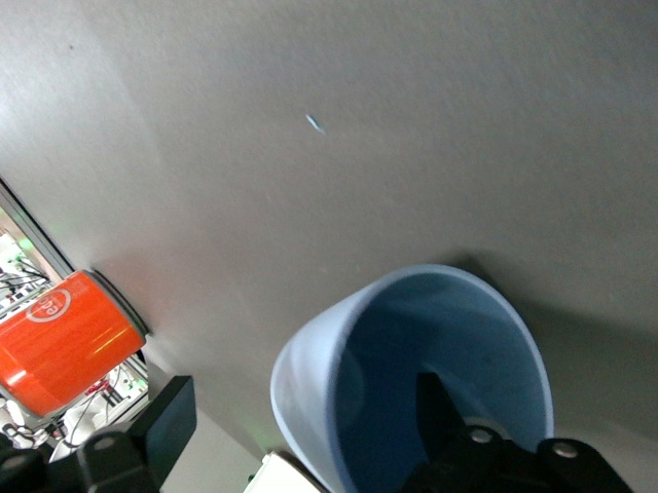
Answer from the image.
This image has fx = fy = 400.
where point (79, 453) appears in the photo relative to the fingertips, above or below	below
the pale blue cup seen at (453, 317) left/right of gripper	right
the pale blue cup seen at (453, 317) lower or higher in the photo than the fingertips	higher
